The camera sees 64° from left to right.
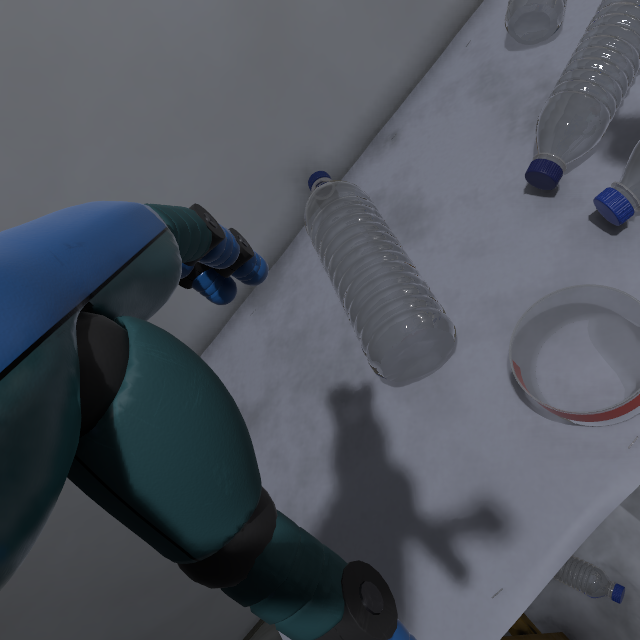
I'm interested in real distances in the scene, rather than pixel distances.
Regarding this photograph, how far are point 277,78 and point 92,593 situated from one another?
0.869 m

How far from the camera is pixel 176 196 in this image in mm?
609

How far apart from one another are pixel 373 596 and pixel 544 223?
0.459m

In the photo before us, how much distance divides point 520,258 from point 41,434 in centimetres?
49.1

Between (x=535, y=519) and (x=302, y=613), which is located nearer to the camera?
(x=302, y=613)

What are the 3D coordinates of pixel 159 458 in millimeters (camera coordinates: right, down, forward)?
(-26, 23, 83)

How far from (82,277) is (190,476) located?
0.126 feet

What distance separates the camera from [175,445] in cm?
8.4

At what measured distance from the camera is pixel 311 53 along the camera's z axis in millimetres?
607

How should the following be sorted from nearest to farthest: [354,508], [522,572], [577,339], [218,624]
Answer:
[522,572] < [577,339] < [354,508] < [218,624]

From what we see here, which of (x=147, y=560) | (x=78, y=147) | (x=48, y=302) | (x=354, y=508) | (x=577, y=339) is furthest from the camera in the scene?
(x=147, y=560)

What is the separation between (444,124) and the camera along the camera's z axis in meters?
0.634

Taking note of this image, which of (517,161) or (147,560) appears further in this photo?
(147,560)

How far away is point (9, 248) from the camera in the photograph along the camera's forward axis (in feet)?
0.266

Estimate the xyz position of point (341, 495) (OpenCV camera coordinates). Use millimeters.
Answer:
(21, 173, 503)

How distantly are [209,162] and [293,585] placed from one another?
1.888 ft

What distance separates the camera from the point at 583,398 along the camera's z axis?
1.337 ft

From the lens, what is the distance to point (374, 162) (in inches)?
26.91

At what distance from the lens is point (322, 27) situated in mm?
599

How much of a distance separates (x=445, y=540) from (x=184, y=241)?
376 mm

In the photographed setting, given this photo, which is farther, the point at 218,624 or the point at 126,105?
the point at 218,624

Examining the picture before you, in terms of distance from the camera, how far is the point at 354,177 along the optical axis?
696 mm

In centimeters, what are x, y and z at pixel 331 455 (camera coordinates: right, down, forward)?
(1.2, 14.1, 53.1)
